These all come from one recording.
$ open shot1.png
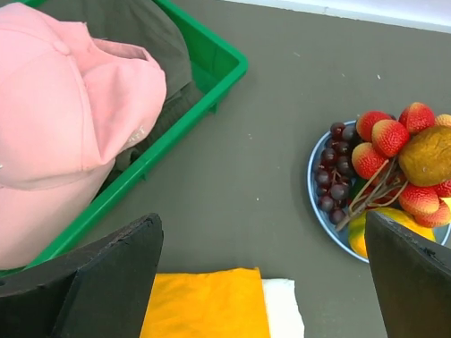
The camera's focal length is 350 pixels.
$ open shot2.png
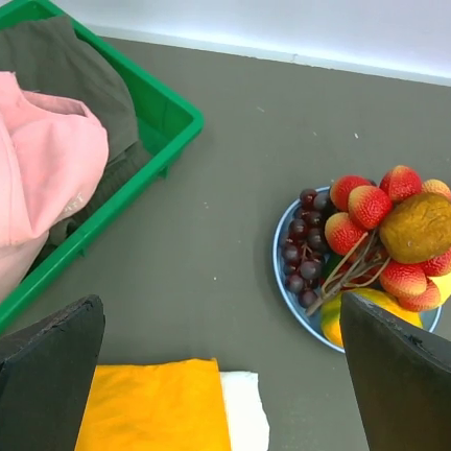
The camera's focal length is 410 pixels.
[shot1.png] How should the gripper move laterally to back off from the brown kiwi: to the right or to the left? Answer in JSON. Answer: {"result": "left"}
